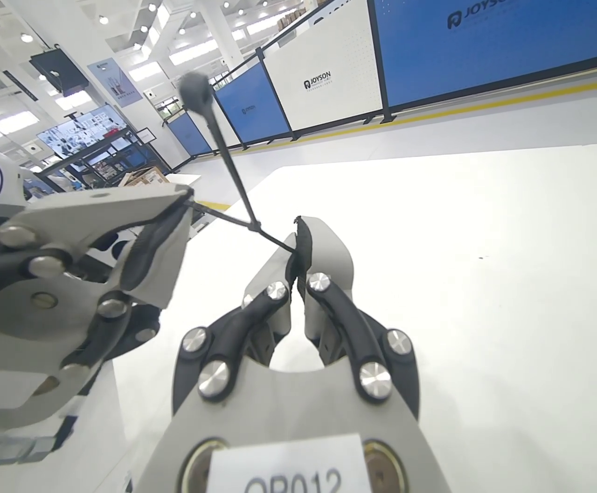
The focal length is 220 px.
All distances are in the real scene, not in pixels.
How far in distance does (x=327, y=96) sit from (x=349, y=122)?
365 mm

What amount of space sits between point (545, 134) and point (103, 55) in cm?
496.5

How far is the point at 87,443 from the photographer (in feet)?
3.401

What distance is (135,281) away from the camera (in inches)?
3.01

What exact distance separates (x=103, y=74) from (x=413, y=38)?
4.068 metres

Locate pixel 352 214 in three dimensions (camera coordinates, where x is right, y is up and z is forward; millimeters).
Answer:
(87, 36, 363)

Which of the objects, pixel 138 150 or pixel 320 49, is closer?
pixel 320 49

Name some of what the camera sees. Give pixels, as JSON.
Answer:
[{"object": "small junction", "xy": [254, 227]}, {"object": "thin black zip tie", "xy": [232, 219]}]

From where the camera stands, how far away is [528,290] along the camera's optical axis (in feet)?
0.618

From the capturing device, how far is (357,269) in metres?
0.279

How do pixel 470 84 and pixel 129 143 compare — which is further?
pixel 129 143

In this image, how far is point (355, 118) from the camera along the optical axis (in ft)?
7.613

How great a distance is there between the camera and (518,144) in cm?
118.8

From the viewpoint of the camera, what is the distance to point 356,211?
0.366 m

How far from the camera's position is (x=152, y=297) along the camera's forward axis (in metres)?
0.083

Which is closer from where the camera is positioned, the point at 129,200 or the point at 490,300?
the point at 129,200

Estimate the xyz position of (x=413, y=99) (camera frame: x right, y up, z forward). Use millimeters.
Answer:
(1015, 1219, 1915)

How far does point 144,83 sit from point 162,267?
236.43 inches
